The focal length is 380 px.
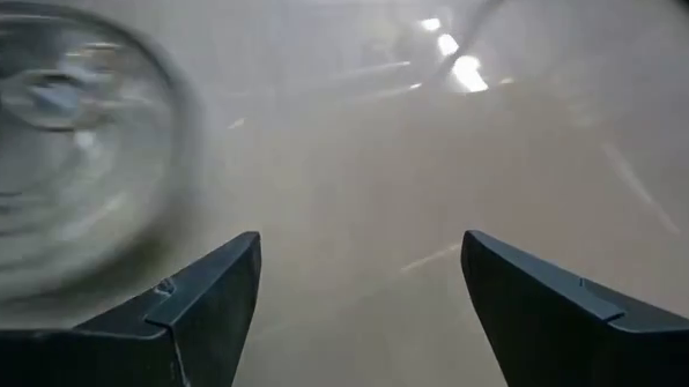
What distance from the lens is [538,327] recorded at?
0.249 ft

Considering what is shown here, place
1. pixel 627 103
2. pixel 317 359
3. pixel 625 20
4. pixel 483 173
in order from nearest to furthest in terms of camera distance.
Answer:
pixel 317 359 < pixel 483 173 < pixel 627 103 < pixel 625 20

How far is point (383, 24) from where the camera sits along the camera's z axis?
0.211m

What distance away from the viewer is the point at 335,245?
5.61 inches

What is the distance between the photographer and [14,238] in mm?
112

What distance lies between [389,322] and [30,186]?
13.0 centimetres

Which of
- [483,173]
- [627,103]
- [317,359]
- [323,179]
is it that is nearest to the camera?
[317,359]

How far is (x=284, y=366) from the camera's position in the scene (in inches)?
4.67

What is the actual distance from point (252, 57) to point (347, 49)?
0.050 m

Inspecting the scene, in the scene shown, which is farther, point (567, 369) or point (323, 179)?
point (323, 179)

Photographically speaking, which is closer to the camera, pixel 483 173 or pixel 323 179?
pixel 323 179

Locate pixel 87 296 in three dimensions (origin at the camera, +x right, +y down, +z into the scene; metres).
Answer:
(-0.078, 0.031, 0.111)

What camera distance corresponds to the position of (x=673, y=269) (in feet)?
0.632

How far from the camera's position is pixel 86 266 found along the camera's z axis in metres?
0.114

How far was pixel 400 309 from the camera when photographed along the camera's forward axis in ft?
0.456

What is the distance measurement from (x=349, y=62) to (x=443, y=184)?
7.7 centimetres

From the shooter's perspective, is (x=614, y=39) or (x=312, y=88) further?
(x=614, y=39)

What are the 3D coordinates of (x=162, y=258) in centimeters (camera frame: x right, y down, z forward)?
(-6.0, 2.1, 12.2)

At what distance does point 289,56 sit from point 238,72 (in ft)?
0.091

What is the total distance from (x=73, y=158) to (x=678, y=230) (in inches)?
11.47

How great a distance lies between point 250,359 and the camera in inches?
4.59

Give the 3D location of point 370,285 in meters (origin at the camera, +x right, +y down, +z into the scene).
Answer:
(0.010, 0.034, 0.139)

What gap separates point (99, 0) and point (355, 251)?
158 millimetres
